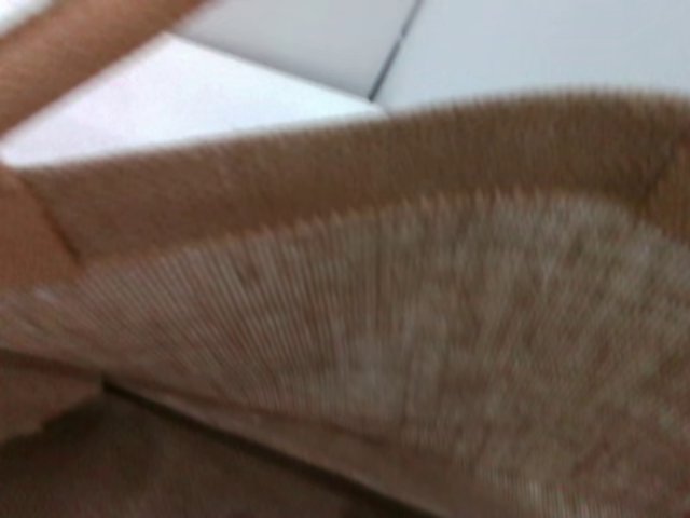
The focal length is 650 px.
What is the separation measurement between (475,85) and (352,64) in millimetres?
169

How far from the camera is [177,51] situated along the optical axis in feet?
1.93

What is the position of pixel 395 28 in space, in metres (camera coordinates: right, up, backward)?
(0.047, 0.254, -0.720)

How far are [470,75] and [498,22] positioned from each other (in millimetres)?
52

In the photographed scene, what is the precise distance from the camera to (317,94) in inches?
25.91

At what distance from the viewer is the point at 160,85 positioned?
52.9cm

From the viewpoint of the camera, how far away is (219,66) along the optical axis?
606 millimetres

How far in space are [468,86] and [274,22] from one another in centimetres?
21.7

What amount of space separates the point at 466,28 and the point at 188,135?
12.09 inches

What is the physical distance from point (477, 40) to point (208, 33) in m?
0.27

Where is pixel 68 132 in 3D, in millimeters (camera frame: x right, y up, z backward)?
(-183, 83, -424)

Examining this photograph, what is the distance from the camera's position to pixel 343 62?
73.0 centimetres

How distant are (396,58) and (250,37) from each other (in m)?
0.16

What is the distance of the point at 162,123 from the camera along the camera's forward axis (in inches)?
19.12

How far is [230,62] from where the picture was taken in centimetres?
62.2

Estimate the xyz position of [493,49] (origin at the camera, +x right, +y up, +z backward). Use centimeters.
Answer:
(13.0, 19.5, -60.6)

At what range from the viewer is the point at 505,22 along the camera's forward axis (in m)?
0.60

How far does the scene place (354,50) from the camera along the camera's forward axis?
2.387ft
